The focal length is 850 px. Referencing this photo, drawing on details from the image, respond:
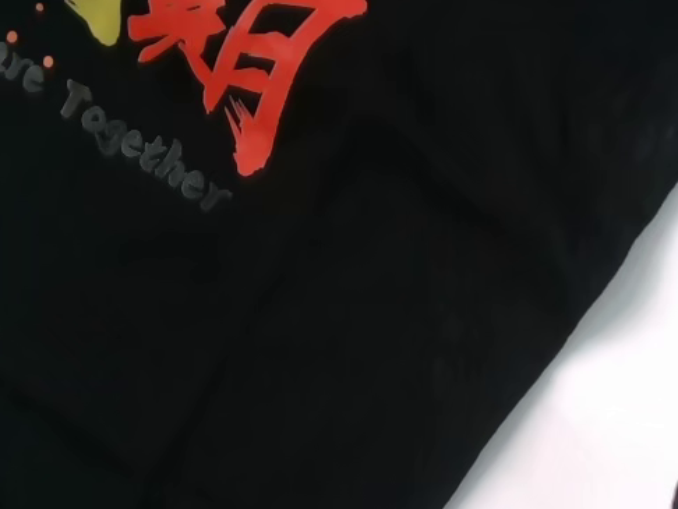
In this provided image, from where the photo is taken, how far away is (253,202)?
27.4 centimetres

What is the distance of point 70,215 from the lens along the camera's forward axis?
289 mm

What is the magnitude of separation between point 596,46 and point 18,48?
187mm

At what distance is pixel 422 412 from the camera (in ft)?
0.87

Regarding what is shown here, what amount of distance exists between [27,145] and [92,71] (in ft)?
0.12

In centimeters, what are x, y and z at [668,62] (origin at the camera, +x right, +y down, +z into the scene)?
(9.2, -5.3, 24.4)

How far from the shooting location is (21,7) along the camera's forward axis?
0.29 meters

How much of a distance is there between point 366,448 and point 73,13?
172 millimetres

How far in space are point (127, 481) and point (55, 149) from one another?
116 mm

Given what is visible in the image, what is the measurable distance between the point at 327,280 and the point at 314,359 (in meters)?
0.03

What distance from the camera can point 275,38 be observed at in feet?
0.88

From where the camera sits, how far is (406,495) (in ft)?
0.88

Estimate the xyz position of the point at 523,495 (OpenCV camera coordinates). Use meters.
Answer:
(0.057, 0.074, 0.262)

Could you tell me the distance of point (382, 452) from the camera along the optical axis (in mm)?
269

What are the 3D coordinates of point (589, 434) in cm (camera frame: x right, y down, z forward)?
(7.5, 5.4, 25.7)

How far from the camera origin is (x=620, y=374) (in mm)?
254

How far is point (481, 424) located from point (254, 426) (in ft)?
0.24

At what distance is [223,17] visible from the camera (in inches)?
10.65
